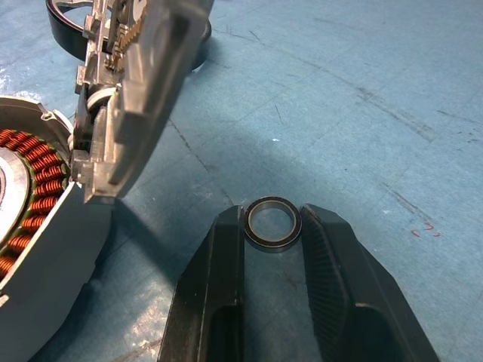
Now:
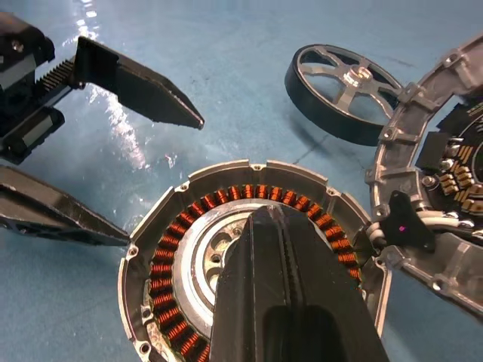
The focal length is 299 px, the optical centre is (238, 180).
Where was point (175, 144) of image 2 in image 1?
out of view
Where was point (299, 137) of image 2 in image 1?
hidden
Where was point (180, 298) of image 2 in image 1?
out of view
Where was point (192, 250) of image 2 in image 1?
out of view
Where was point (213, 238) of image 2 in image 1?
out of view
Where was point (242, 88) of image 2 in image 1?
[35, 47]
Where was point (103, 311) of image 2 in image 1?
out of view
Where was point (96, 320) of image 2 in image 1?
out of view
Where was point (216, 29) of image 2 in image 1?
out of view
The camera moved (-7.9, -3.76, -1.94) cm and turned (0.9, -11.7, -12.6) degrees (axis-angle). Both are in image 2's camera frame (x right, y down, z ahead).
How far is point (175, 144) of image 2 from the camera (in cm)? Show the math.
Match in image 1: out of view, so can't triangulate
Depth by eye: about 20.5 cm
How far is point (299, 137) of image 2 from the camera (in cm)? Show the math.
Match in image 1: hidden, so can't triangulate
Depth by eye: about 20.6 cm
